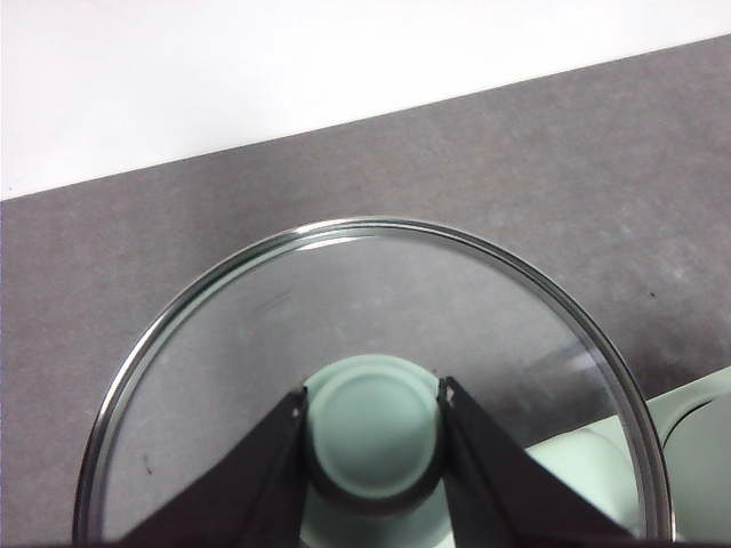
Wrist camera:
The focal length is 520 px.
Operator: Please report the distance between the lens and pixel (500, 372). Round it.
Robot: Estimated at 42 cm.
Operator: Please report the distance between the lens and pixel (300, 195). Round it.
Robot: Estimated at 52 cm.
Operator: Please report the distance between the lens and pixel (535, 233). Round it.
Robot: Estimated at 51 cm.
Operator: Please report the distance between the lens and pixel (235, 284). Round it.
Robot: Estimated at 17 cm.
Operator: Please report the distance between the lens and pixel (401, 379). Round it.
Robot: Estimated at 11 cm.
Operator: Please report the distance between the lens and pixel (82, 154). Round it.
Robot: Estimated at 47 cm.
